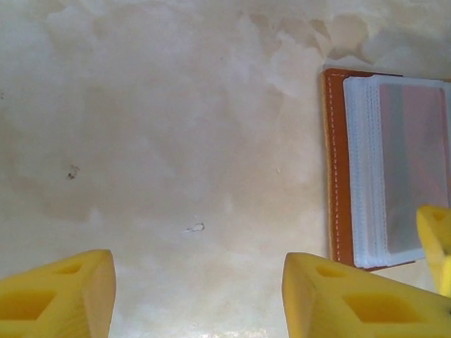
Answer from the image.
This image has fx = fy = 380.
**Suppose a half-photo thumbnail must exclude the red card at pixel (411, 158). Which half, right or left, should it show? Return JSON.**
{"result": "left"}

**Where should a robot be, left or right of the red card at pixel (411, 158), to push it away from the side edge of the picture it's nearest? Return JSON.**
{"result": "right"}

